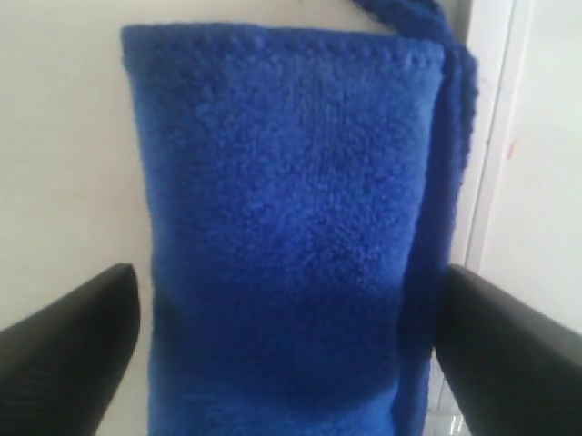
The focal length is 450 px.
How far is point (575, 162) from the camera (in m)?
0.120
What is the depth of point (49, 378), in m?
0.077
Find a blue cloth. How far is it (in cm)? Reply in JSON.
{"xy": [304, 150], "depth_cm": 8.7}
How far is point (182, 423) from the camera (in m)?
0.112
